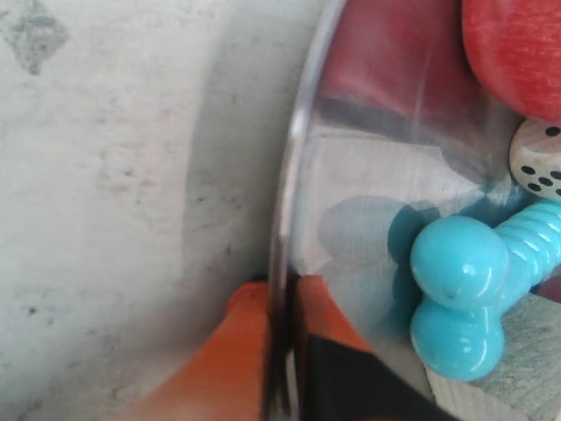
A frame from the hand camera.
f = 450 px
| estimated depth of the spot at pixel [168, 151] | 9.4 centimetres |
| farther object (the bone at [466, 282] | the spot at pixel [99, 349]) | The bone at [466, 282] |
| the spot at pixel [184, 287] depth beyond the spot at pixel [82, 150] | 2.3 centimetres |
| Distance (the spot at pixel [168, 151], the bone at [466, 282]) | 9.3 centimetres |
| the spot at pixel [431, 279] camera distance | 13.7 centimetres |
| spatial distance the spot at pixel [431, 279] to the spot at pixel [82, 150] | 10.3 centimetres |
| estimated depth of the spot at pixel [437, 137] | 14.4 centimetres |
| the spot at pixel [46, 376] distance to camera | 9.2 centimetres |
